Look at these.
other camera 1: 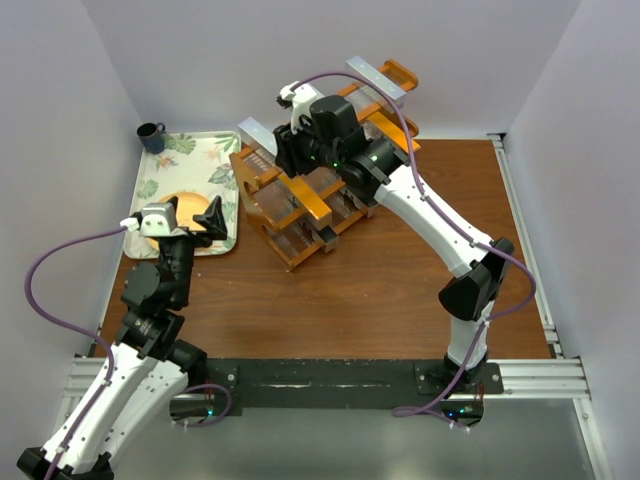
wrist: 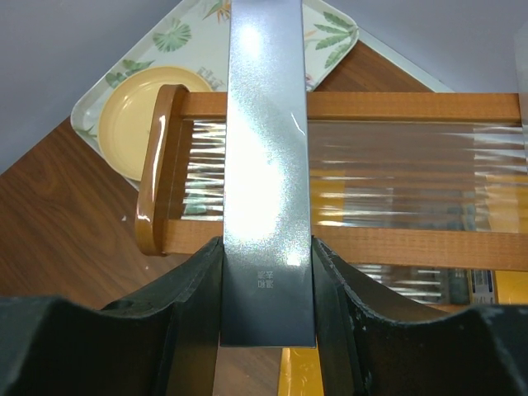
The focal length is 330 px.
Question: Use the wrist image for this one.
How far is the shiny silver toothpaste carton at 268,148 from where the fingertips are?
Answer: 4.2 cm

